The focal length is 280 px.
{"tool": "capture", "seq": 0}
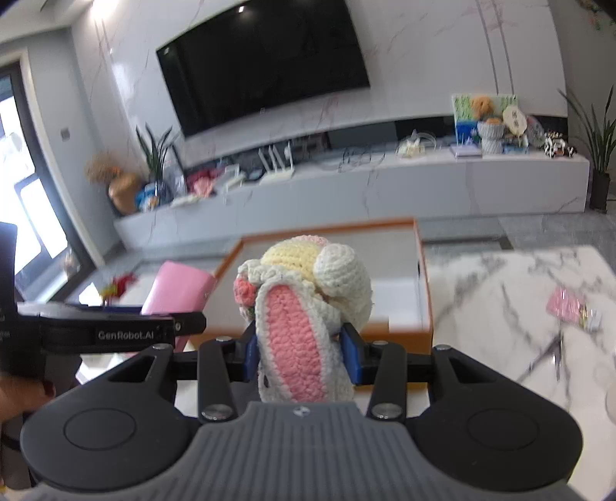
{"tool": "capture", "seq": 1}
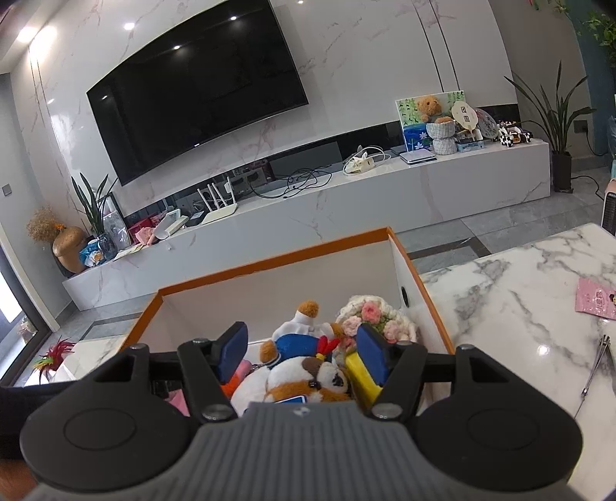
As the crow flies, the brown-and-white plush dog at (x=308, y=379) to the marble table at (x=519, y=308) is 0.3m.
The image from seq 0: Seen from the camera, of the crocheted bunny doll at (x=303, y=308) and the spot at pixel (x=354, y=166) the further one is the spot at pixel (x=354, y=166).
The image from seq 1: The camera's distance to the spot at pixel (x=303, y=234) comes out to 1.4m.
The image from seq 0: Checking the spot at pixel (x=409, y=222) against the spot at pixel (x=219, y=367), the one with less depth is the spot at pixel (x=219, y=367).
